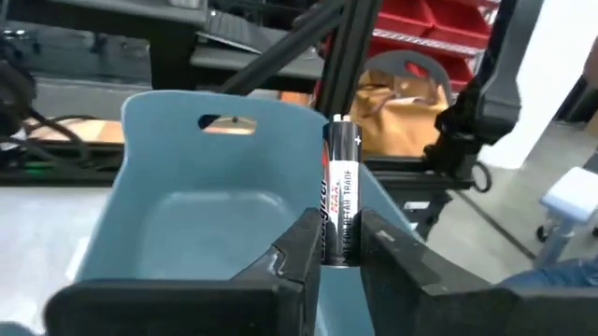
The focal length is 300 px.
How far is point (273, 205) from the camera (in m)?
0.347
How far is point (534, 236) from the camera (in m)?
1.563
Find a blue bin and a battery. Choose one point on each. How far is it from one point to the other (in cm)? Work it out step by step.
Blue bin: pixel (215, 189), depth ≈ 33.8 cm
Battery: pixel (341, 153), depth ≈ 9.9 cm
Offset across the image ≈ 11.2 cm
Depth offset = 33.8 - 9.9 = 23.9 cm
Distance = sqrt(offset across the image^2 + depth offset^2) = sqrt(11.2^2 + 23.9^2) = 26.4 cm
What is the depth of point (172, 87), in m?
0.660
